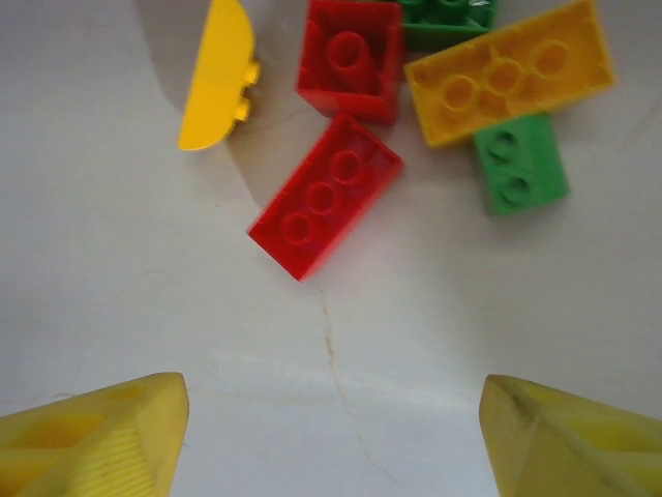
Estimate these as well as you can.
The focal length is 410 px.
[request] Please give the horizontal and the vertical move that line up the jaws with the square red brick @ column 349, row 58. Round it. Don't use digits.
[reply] right: zero centimetres; up: seven centimetres
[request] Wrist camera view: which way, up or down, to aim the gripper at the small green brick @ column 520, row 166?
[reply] up
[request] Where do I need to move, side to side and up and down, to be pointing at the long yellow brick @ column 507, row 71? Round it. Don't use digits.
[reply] right: six centimetres; up: six centimetres
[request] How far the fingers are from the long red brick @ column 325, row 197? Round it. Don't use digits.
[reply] nine centimetres
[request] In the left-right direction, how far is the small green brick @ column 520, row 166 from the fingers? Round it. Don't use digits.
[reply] right: six centimetres
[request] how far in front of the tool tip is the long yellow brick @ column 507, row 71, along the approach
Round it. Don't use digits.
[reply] nine centimetres
